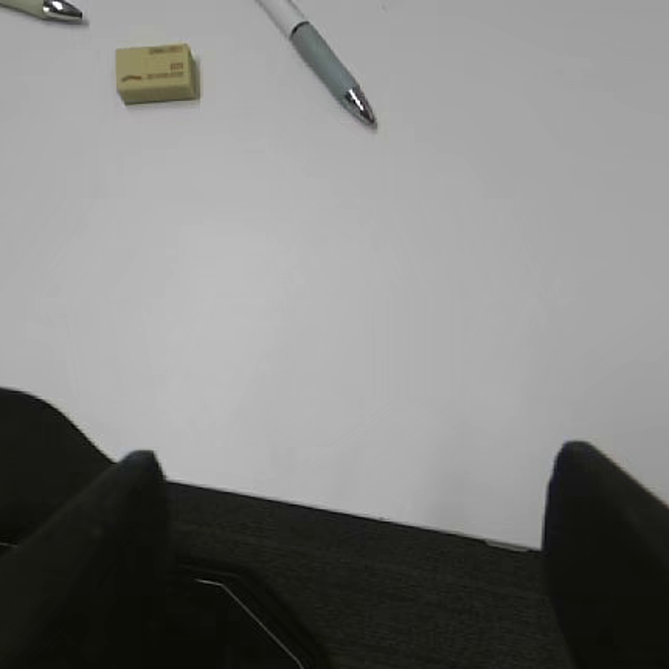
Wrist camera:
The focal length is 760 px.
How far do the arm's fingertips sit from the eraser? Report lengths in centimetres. 26.5 cm
